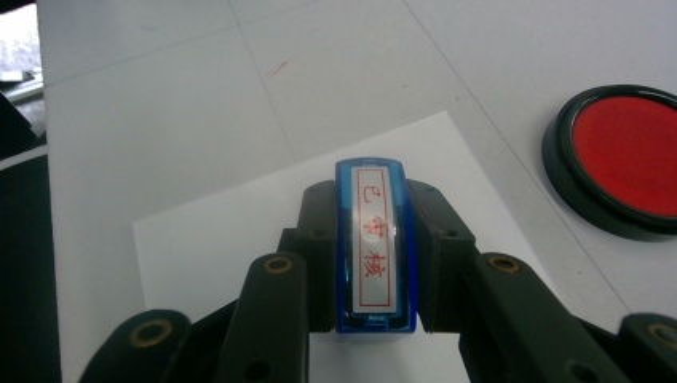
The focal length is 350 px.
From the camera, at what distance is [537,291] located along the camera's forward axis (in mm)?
63

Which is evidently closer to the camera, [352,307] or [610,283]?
[352,307]

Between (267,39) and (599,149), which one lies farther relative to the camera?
(267,39)

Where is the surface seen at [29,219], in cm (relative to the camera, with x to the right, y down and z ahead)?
(-15.0, 1.4, 16.7)

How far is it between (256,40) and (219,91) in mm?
38

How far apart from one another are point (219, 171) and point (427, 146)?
9.5 cm

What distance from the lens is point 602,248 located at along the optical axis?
0.14m

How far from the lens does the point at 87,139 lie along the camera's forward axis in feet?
0.55

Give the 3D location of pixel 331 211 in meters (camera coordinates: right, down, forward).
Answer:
(-0.002, 0.005, 0.089)

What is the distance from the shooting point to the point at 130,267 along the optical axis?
14.0cm

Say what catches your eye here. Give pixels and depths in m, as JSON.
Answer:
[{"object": "blue stamp", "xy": [376, 240], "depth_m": 0.084}]

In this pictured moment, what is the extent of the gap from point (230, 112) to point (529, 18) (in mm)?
168

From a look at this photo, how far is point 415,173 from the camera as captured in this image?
0.500ft

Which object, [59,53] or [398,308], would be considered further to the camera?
[59,53]

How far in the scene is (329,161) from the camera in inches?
6.16

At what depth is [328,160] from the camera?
15.7 cm

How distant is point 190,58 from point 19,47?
139.9 cm

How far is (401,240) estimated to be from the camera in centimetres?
8.5
